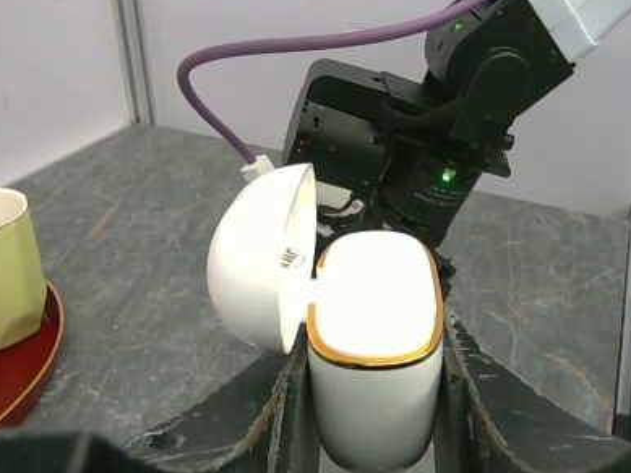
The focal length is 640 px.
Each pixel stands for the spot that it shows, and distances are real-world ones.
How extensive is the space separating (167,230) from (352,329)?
0.619m

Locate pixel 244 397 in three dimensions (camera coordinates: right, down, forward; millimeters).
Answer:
(-10, 24, 94)

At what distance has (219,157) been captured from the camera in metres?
0.868

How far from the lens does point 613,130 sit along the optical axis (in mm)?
722

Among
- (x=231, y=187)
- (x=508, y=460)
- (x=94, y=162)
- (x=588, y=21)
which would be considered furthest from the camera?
(x=94, y=162)

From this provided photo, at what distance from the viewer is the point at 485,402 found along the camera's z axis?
8.8 centimetres

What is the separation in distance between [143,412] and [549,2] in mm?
387

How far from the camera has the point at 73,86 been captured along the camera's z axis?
900 millimetres

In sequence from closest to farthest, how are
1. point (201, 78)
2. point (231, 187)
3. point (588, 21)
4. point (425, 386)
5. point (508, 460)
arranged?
point (508, 460)
point (425, 386)
point (588, 21)
point (231, 187)
point (201, 78)

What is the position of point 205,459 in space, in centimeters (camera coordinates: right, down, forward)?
(-1.1, 2.3, 6.8)

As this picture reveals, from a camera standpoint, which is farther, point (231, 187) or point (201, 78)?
point (201, 78)

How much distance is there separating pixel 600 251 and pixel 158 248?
470 millimetres

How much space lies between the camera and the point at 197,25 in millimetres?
907

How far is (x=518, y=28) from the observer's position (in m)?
0.330

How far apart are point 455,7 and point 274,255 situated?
0.287 m

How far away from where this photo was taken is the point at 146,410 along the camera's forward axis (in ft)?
1.580

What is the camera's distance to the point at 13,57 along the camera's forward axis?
808mm

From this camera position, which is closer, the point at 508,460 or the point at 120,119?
the point at 508,460

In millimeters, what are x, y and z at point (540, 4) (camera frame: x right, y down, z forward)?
(119, -123, 324)

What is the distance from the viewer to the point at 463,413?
8.8cm

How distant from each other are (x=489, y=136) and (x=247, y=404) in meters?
0.296

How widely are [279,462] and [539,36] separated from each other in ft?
1.025

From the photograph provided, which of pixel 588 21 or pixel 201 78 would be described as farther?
pixel 201 78
